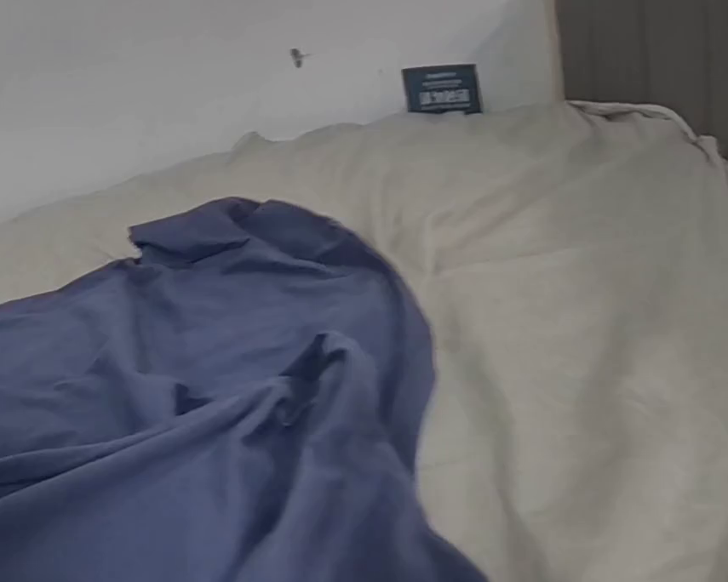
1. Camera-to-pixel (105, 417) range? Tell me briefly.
23.8 cm, roughly.
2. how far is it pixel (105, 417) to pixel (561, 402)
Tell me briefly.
Best guess: 24.8 cm.
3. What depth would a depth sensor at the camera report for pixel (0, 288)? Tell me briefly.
Close to 47.5 cm.
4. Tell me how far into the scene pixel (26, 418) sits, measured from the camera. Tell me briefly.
Somewhere near 24.2 cm.
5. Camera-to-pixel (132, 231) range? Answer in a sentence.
I'd estimate 40.3 cm.
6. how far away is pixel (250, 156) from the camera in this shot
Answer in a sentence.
Its depth is about 84.6 cm.
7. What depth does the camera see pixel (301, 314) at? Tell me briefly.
30.6 cm or so.
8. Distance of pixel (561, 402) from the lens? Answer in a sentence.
Pixel (561, 402) sits about 23.5 cm away.
